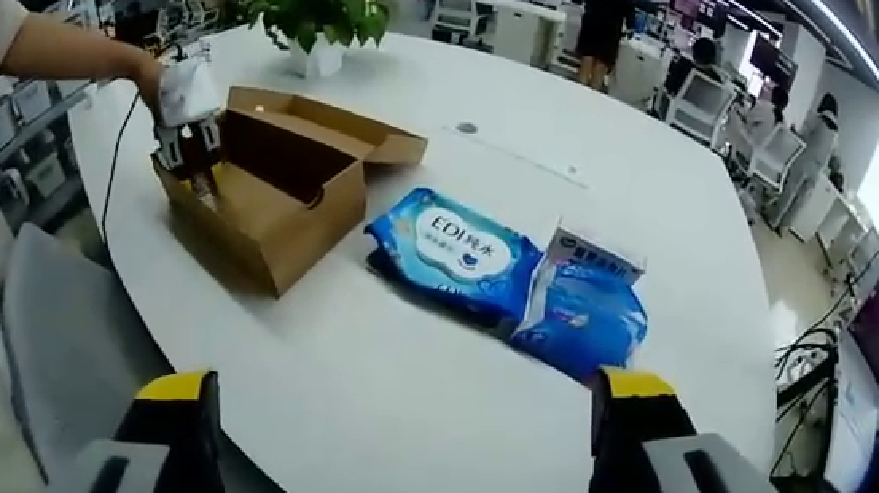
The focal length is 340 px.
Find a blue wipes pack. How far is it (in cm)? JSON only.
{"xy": [472, 264], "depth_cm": 33.7}
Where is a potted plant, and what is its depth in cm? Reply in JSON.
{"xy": [312, 15], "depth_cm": 63.6}
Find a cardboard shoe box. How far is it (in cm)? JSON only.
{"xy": [295, 153], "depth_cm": 42.6}
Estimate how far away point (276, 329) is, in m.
0.311
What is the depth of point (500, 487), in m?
0.209
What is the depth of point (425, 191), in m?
0.406
